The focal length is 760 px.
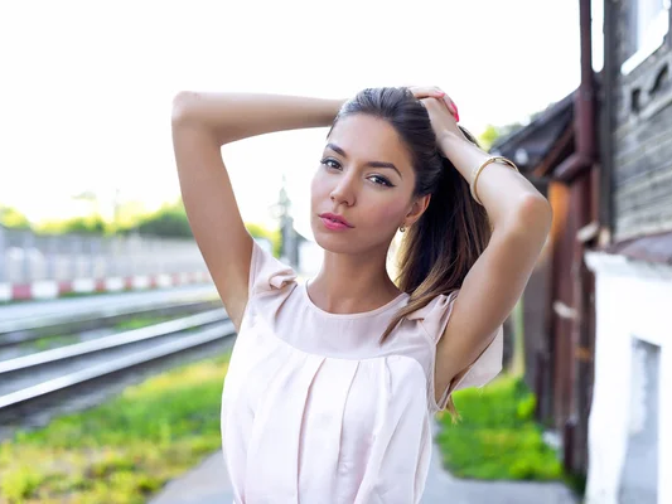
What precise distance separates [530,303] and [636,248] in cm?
719

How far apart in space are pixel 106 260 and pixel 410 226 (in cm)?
3022

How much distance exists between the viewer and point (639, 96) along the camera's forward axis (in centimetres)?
458

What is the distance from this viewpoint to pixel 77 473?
18.5 feet

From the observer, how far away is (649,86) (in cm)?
419

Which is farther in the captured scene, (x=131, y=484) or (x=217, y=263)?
(x=131, y=484)

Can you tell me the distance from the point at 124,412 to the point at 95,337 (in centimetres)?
687

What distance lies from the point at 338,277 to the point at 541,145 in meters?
5.19

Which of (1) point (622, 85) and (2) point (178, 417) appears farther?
(2) point (178, 417)

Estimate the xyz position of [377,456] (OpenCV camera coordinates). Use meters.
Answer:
(0.09, 0.46, 1.68)

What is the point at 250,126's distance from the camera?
2.02 meters

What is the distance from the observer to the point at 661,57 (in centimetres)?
401

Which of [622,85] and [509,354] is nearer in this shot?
[622,85]

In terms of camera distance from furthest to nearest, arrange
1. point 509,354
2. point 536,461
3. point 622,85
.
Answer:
point 509,354, point 536,461, point 622,85

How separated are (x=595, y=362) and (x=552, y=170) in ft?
11.0

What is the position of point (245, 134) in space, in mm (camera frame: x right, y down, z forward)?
(-246, -320, 2055)

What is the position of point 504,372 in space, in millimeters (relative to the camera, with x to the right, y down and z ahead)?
(2597, 1850, 11577)

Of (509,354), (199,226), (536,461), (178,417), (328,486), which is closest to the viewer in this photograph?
(328,486)

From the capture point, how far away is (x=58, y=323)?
15.7 metres

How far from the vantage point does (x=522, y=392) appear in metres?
9.67

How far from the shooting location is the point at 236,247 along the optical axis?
6.84ft

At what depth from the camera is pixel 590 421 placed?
15.9 feet

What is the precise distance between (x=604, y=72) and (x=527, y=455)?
319 centimetres
